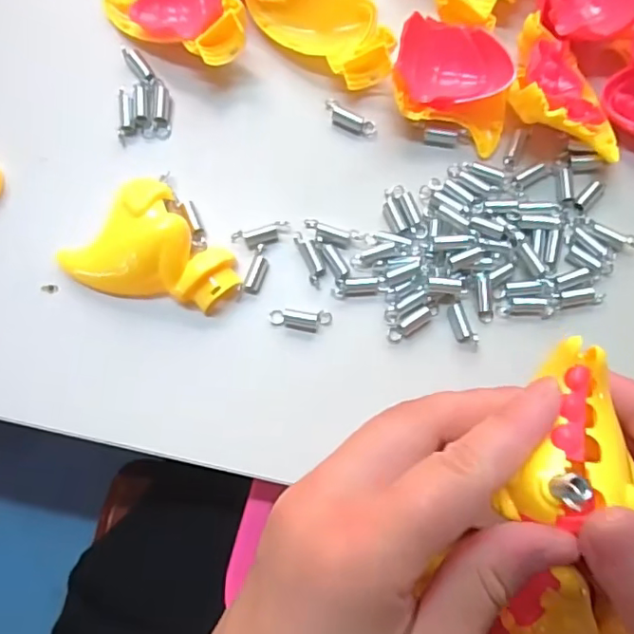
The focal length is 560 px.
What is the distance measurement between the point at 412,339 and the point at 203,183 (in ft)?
0.41

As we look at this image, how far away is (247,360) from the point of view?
0.26 m

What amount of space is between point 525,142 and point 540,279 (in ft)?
0.23

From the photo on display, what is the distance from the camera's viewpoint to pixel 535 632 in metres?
0.28

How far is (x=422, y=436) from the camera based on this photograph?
0.579 ft

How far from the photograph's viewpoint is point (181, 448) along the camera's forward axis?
0.24 m

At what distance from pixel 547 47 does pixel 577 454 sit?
0.662 ft

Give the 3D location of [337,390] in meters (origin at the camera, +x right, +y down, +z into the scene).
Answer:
(0.009, 0.034, 0.256)

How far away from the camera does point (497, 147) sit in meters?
0.28

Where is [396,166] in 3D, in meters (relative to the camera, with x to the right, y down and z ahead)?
(0.039, -0.074, 0.274)

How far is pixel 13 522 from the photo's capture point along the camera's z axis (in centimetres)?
118.3

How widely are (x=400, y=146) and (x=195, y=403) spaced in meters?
0.16

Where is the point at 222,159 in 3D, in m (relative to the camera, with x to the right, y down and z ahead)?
(-0.047, -0.078, 0.277)

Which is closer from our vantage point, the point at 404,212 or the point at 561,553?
the point at 561,553

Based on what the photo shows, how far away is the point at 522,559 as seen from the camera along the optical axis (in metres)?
0.16

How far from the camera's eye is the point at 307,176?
27.6 centimetres

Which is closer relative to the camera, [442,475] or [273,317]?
[442,475]

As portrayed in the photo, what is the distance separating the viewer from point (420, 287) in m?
0.26

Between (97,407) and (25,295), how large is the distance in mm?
64

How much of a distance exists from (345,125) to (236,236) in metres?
0.08

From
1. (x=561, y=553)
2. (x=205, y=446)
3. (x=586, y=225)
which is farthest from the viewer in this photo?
(x=586, y=225)

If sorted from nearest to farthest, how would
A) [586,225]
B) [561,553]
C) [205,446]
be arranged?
[561,553], [205,446], [586,225]

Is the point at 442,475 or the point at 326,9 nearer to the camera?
the point at 442,475
